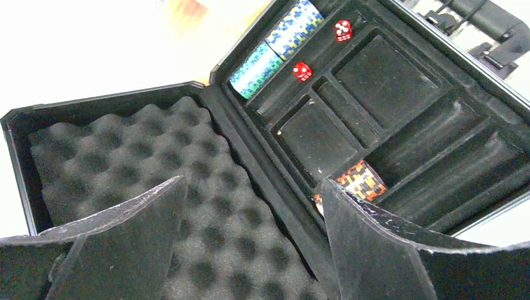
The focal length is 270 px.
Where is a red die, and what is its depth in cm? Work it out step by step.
Pixel: (343, 26)
Endpoints: (341, 20), (344, 40)
Size in the image = sqrt((344 - 341)**2 + (40 - 20)**2) = 20 px
Physical size ~ 2.2 cm
Distance = focal length * physical size / size in the image = 270 * 2.2 / 20 = 29.7 cm
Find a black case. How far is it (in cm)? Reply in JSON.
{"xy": [425, 115], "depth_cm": 26.8}
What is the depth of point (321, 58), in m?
0.34
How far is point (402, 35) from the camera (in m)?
0.26
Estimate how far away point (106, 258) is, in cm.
7.5
